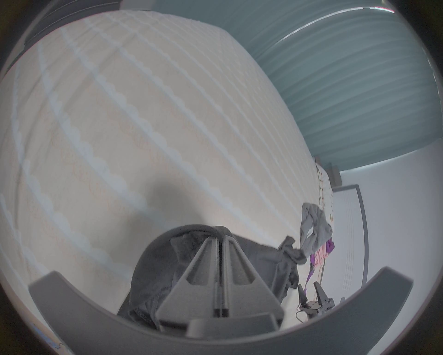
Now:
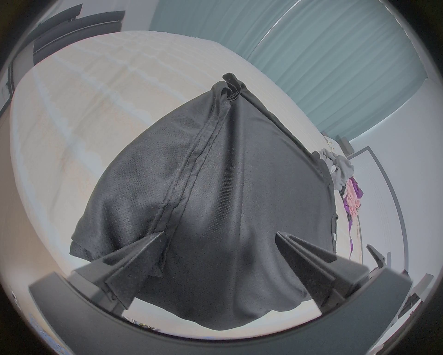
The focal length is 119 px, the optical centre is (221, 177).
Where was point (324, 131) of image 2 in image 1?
[318, 155]
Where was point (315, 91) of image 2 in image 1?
[321, 114]
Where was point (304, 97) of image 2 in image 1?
[307, 117]
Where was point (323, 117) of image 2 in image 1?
[321, 143]
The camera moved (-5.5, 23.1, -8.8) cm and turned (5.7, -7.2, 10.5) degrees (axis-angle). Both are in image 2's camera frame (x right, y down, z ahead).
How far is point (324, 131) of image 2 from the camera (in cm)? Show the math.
Same point in image 1: (318, 155)
Lens distortion: too large to triangulate
Estimated depth ≈ 126.2 cm
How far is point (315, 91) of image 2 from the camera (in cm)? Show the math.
Same point in image 1: (321, 114)
Lens distortion: too large to triangulate
Estimated depth ≈ 95.7 cm
